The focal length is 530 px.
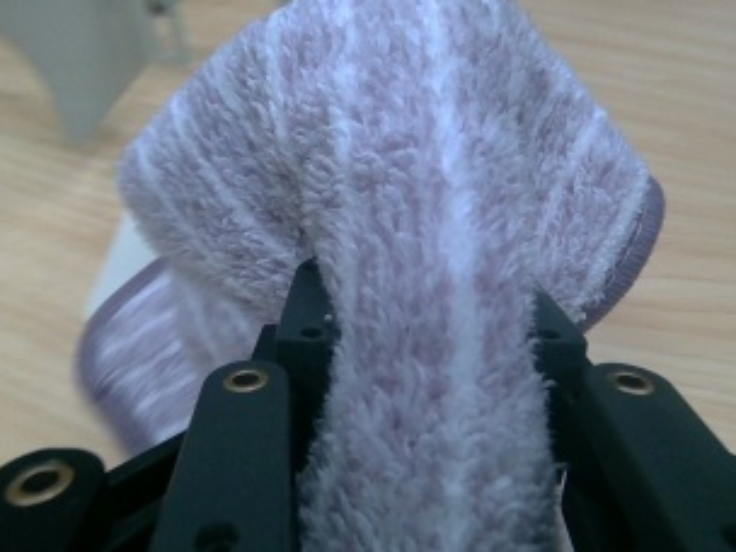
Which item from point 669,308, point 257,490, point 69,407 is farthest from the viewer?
point 669,308

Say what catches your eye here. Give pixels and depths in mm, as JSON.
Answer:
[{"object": "cloth", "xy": [398, 173], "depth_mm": 83}]

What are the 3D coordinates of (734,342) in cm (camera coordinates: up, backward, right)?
(-2.4, -19.1, 13.4)

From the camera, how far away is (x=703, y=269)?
21.4 centimetres

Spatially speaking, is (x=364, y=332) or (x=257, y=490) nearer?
(x=257, y=490)

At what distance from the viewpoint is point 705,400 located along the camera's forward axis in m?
0.174

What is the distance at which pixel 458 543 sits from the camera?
63 millimetres

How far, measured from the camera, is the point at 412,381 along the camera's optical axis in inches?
2.83

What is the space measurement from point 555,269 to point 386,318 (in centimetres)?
4.7

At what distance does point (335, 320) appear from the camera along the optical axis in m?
0.082

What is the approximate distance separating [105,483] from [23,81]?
1.017 ft

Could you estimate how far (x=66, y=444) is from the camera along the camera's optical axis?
0.506 feet

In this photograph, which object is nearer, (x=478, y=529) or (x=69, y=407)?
(x=478, y=529)

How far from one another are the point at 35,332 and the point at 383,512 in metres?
0.165

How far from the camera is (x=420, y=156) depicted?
8.4cm

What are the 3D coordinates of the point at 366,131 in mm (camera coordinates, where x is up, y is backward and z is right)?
(24, -87, 0)

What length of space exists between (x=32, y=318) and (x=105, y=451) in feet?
0.214

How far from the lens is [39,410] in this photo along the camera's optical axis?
161 millimetres
